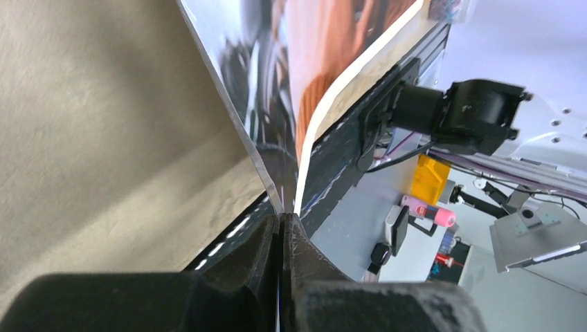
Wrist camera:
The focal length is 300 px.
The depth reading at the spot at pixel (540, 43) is 52.1 cm.
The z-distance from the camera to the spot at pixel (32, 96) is 10.2 cm.
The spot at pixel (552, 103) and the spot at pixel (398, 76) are 17.8 cm apart.
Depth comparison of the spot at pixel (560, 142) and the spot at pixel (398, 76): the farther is the spot at pixel (398, 76).
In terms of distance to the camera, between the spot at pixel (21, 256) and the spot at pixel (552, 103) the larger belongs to the spot at pixel (552, 103).
